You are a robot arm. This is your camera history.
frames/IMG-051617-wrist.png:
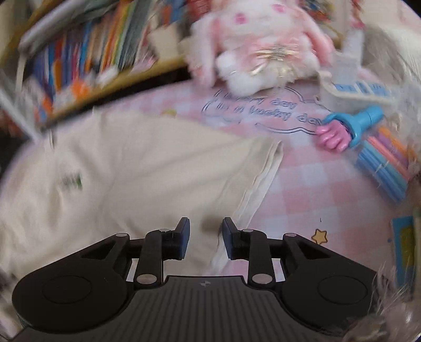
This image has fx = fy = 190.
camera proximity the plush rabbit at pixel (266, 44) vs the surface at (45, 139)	the plush rabbit at pixel (266, 44)
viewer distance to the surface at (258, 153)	8.0 in
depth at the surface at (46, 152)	15.1 in
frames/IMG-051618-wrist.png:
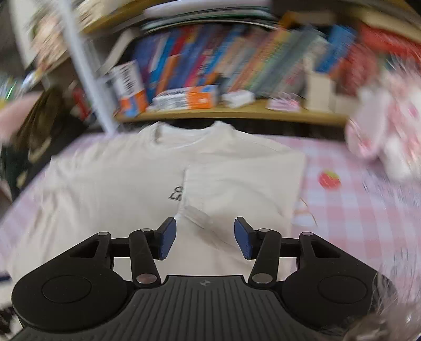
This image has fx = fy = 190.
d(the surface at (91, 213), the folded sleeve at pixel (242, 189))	10.1 in
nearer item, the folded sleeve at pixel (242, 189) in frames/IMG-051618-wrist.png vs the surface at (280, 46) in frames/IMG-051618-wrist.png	the folded sleeve at pixel (242, 189) in frames/IMG-051618-wrist.png
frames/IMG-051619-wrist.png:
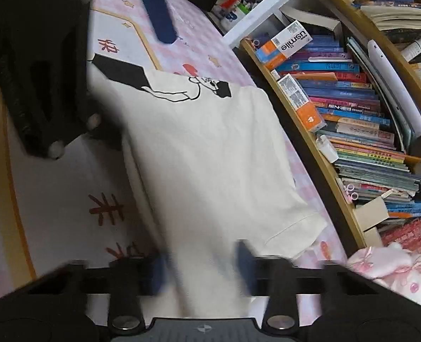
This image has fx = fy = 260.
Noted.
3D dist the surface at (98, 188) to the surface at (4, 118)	3.3 in
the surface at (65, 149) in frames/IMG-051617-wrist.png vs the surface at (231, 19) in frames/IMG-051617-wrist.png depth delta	5.8 in
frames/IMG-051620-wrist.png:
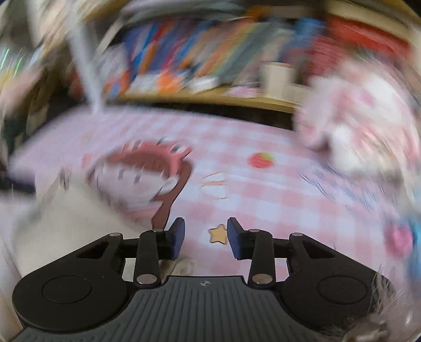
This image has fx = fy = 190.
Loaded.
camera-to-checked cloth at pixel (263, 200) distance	9.8 in
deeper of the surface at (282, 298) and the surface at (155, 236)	the surface at (155, 236)
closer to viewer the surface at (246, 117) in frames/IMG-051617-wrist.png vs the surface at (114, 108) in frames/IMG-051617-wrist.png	the surface at (246, 117) in frames/IMG-051617-wrist.png
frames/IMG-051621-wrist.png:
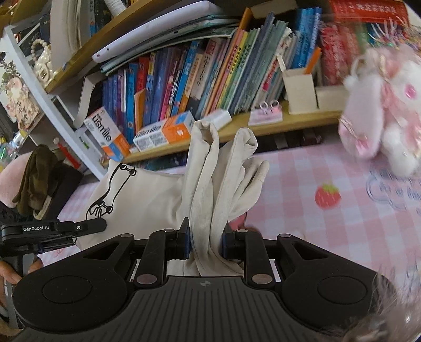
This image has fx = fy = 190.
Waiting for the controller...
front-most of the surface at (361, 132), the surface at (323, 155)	the surface at (361, 132)
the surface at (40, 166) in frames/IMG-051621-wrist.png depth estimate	18.7 in
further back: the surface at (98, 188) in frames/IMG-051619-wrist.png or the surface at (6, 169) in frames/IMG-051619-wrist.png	the surface at (98, 188) in frames/IMG-051619-wrist.png
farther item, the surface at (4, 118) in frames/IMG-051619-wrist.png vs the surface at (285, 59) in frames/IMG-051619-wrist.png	the surface at (285, 59) in frames/IMG-051619-wrist.png
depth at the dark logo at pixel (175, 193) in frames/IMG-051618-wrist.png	11.5 in
